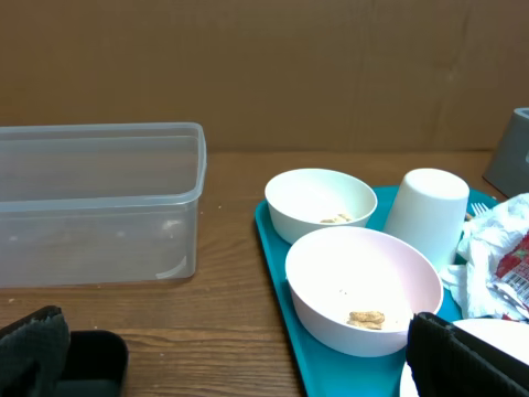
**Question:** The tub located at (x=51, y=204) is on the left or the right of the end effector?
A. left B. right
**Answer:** A

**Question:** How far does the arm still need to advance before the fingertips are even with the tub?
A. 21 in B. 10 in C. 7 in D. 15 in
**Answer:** C

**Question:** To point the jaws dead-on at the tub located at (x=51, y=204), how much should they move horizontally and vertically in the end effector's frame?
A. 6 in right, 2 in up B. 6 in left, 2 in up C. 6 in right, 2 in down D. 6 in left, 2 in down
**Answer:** D

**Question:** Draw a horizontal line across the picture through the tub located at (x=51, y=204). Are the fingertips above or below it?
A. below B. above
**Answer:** A

